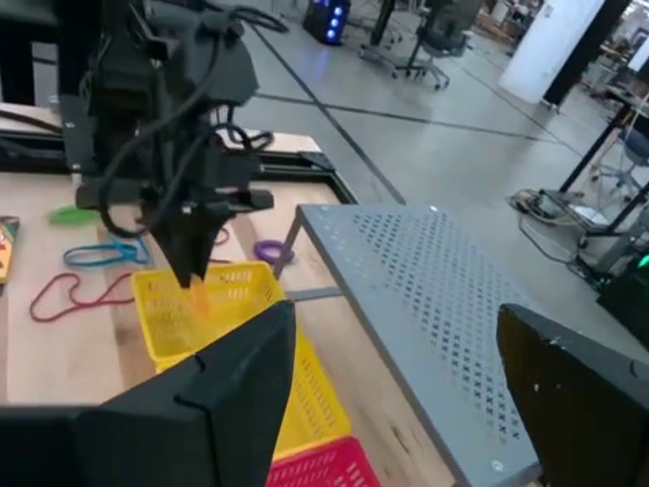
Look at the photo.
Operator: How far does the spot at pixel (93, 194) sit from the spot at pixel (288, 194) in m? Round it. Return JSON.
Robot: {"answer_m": 0.4}
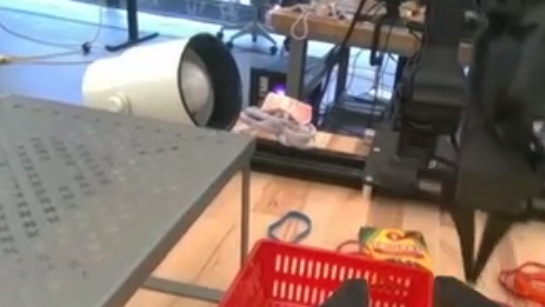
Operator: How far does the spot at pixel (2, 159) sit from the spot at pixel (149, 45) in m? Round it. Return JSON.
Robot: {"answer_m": 0.3}
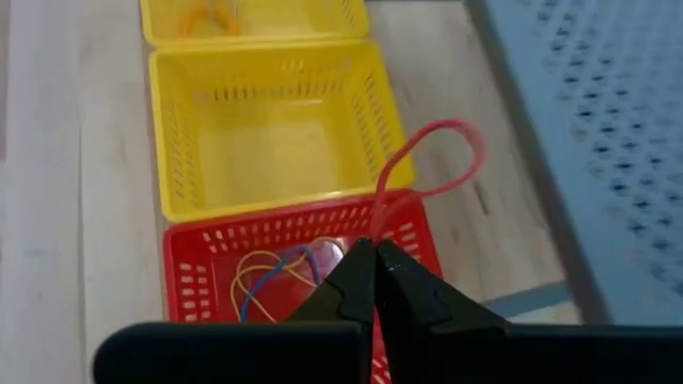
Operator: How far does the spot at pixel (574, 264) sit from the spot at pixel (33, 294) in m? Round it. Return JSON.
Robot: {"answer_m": 0.3}
